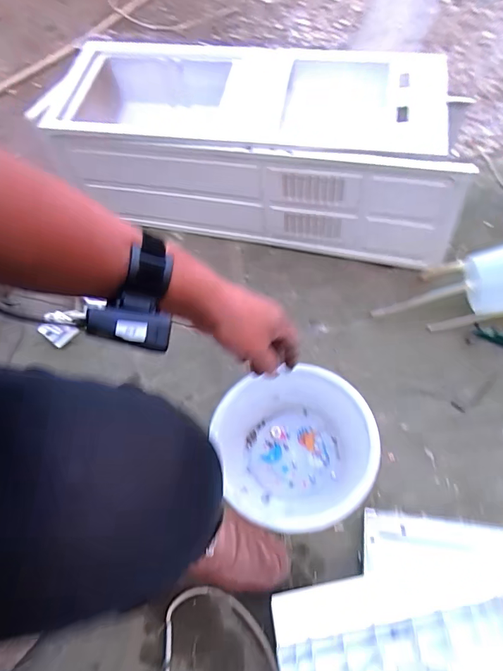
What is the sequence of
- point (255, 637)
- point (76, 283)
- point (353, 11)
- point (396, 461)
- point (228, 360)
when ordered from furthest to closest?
1. point (353, 11)
2. point (228, 360)
3. point (396, 461)
4. point (255, 637)
5. point (76, 283)

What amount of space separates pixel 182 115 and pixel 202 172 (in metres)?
0.296

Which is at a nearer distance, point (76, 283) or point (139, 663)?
point (76, 283)

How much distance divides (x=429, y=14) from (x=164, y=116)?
46.48 inches

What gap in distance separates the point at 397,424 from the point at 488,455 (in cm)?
14.8

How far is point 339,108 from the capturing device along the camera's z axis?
3.508 ft

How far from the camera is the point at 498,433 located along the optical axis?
660mm

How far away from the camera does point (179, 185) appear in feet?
3.112

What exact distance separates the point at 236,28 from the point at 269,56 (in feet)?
3.691

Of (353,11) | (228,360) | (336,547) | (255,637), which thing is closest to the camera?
(255,637)

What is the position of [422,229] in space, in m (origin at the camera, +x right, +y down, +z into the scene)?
(0.340, -0.208, 0.809)

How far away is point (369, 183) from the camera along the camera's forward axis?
2.546 feet

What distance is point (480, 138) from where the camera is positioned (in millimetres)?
1133

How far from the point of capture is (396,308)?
2.645ft

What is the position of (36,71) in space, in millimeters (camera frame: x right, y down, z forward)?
(-771, -949, 1587)

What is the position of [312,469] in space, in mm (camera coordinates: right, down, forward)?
(100, 219, 664)

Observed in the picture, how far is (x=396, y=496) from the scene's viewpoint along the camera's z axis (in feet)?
2.068

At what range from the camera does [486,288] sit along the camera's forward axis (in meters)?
0.741

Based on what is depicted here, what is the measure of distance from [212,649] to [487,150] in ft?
4.112

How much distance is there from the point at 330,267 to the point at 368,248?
0.317 ft

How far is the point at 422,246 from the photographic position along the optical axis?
83.3 centimetres

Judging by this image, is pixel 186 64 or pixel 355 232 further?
pixel 186 64

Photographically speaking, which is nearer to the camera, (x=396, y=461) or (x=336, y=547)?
(x=336, y=547)
